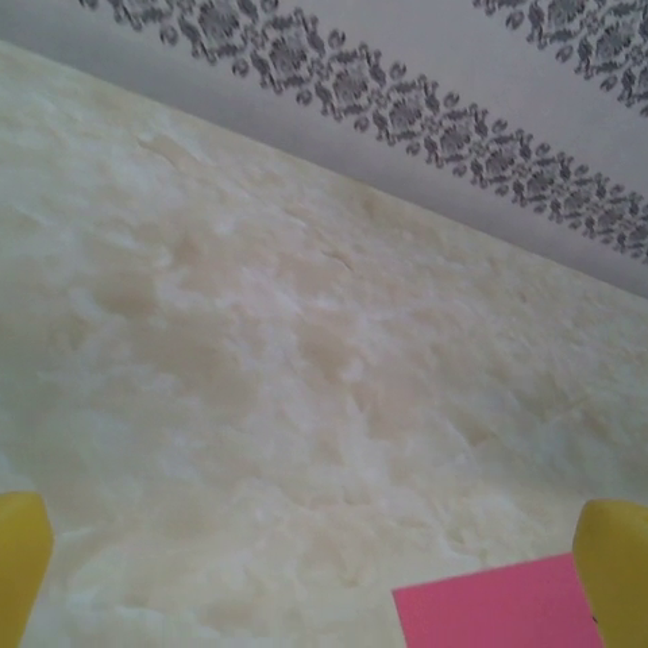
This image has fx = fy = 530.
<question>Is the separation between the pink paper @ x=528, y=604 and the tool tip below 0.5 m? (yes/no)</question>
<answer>Yes</answer>
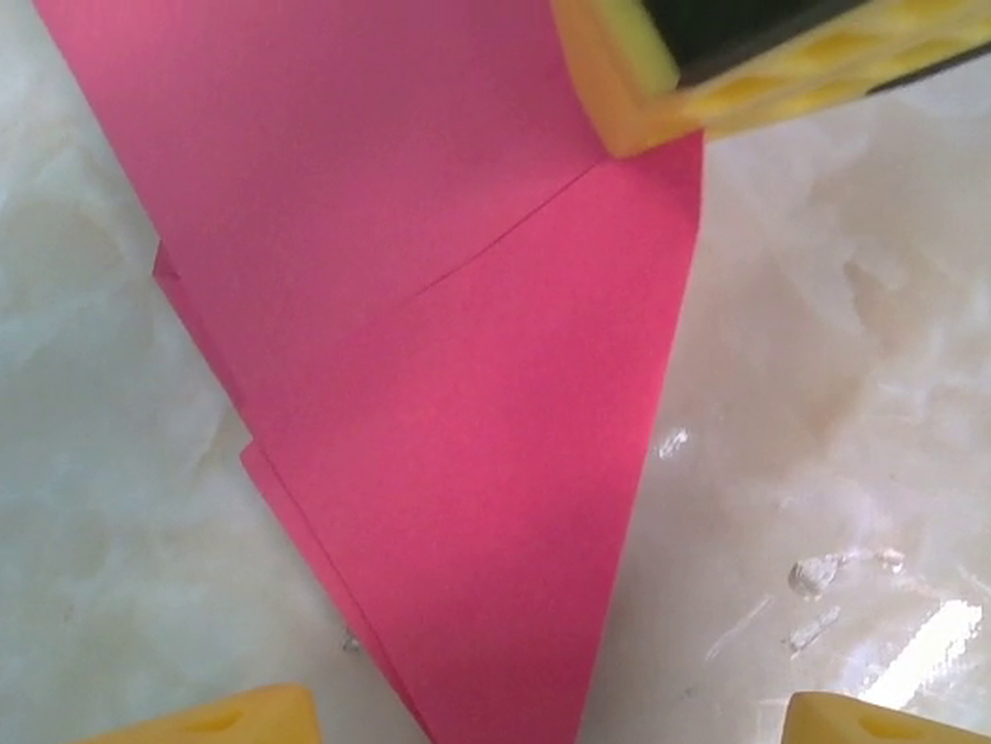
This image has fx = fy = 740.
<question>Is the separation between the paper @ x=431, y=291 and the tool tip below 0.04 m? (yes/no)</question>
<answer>No</answer>
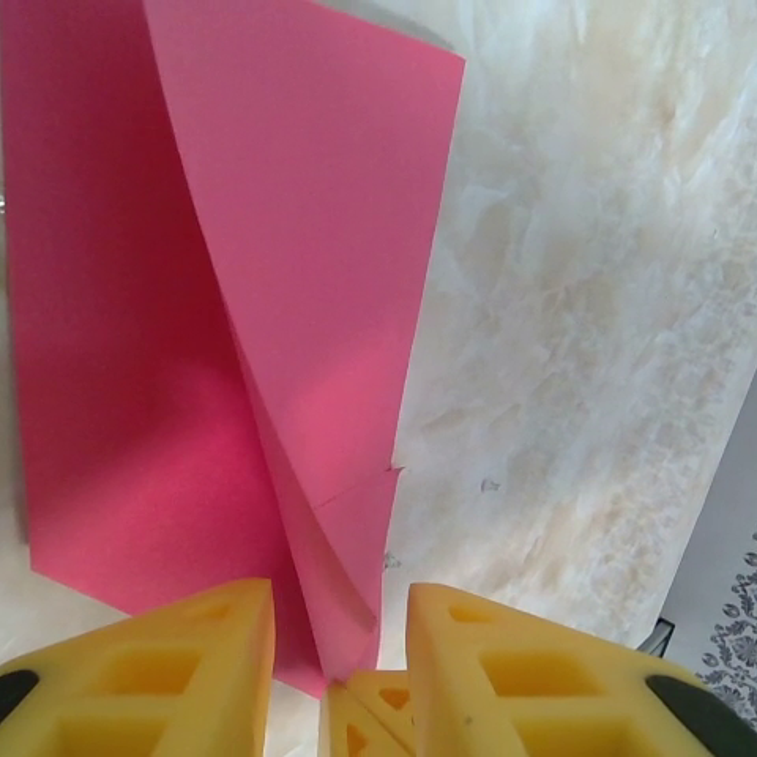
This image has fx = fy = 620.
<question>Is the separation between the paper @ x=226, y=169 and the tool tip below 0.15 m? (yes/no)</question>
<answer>Yes</answer>
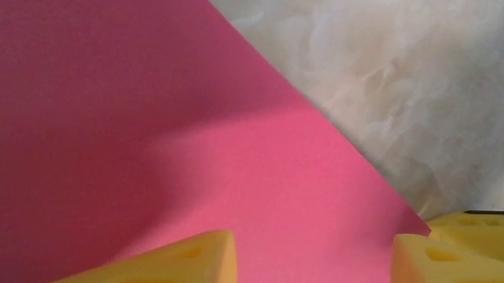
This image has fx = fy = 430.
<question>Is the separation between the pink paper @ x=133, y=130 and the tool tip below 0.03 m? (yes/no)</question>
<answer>No</answer>
